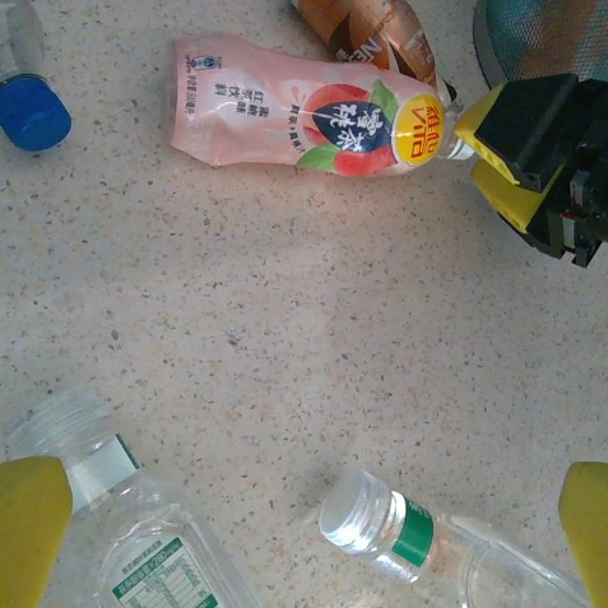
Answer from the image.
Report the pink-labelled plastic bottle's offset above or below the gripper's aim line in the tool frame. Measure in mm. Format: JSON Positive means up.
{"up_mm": 40}
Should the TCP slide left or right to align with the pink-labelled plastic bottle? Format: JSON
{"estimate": "left"}
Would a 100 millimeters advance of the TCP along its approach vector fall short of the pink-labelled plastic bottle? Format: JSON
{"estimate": true}
